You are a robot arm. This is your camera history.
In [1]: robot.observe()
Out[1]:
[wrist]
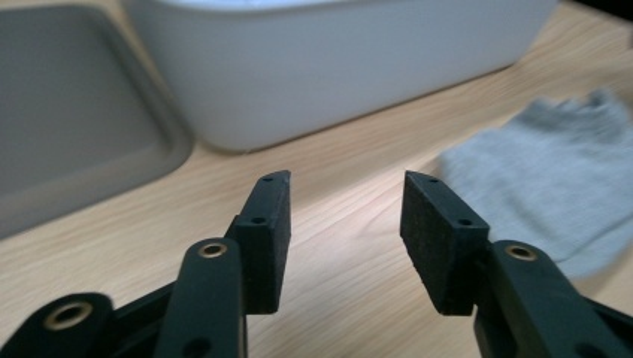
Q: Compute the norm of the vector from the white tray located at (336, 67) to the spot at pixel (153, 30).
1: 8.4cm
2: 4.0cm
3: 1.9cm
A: 1: 8.4cm
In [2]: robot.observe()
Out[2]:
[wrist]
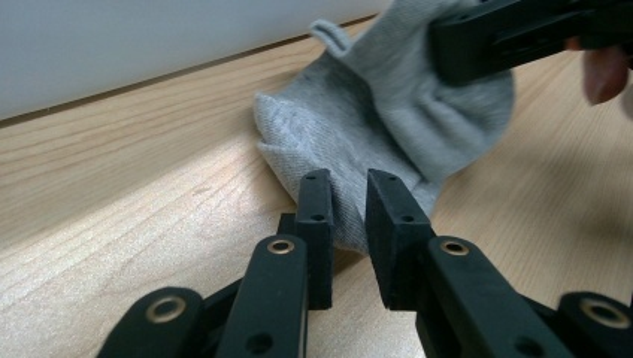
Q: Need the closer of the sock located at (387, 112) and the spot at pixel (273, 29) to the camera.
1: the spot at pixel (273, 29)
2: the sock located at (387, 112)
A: 2: the sock located at (387, 112)
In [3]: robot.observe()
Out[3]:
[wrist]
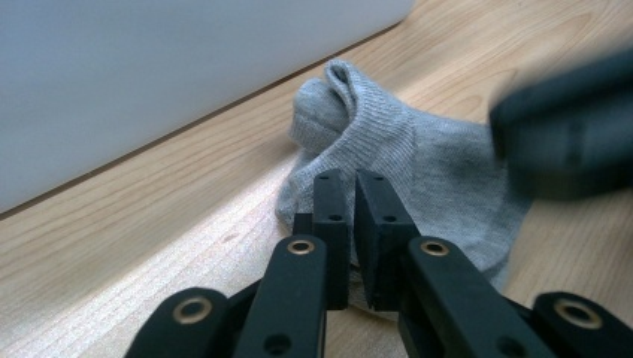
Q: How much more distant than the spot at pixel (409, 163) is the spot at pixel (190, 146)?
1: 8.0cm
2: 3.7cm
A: 2: 3.7cm
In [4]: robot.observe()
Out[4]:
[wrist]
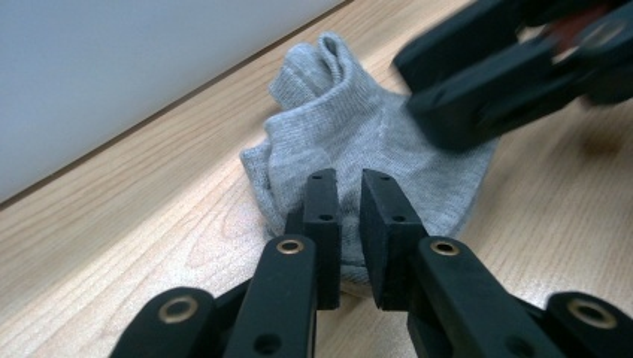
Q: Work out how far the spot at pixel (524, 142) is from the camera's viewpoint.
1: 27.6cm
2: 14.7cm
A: 2: 14.7cm
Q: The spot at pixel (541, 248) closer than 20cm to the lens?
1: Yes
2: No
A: 1: Yes
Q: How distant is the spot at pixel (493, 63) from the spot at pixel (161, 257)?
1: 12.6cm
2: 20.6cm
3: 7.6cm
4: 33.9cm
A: 1: 12.6cm
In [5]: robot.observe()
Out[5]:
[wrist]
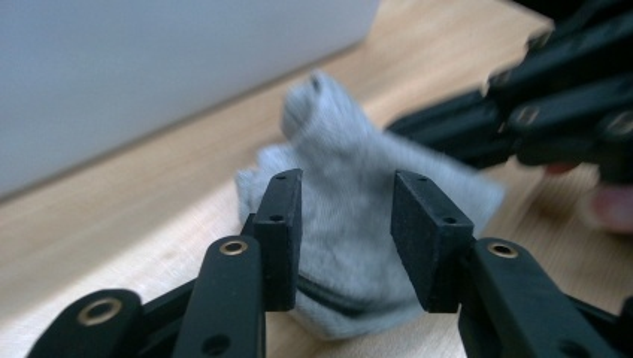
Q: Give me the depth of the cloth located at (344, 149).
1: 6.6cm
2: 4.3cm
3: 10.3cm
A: 3: 10.3cm
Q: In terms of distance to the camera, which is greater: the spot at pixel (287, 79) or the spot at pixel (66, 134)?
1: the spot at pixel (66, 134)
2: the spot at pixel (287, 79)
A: 2: the spot at pixel (287, 79)
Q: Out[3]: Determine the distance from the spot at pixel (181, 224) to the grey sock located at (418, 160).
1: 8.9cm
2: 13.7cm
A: 1: 8.9cm
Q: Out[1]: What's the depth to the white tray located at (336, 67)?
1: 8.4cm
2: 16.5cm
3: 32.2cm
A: 2: 16.5cm
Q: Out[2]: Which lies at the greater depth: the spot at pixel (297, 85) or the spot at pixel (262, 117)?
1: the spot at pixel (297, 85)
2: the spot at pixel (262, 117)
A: 1: the spot at pixel (297, 85)
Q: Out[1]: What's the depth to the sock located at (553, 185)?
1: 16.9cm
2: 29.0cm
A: 1: 16.9cm
